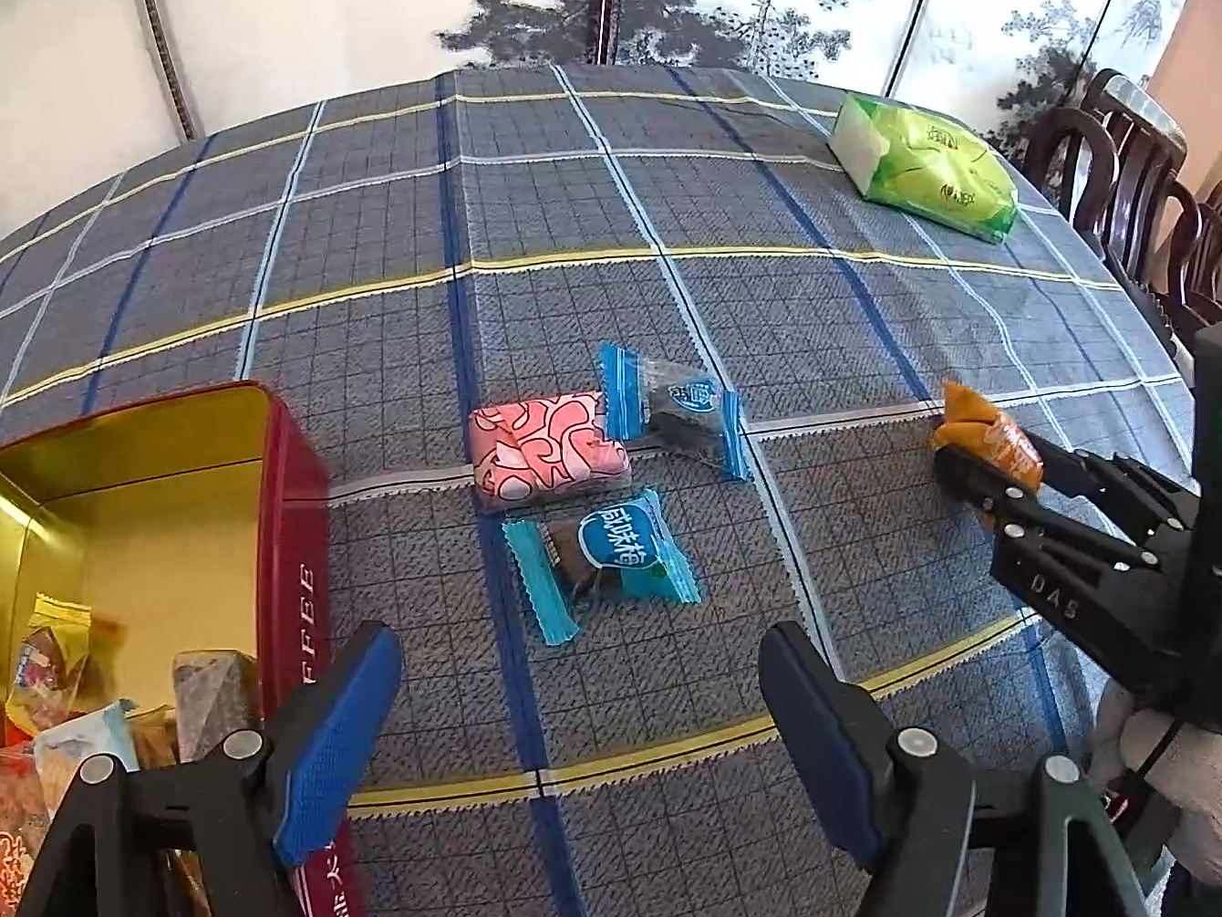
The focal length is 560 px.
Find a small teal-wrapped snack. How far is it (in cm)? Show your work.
Pixel: (616, 554)
Edge pixels: (523, 586), (674, 540)
Size in the image = √((674 - 523)² + (586 - 540)²) = 158 px
Real size ≈ 5.0 cm
Distance from the camera = focal length × real size / size in the image = 560 × 5.0 / 158 = 17.7 cm
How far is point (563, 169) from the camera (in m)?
0.30
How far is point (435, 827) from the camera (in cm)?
14.2
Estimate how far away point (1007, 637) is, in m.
0.18
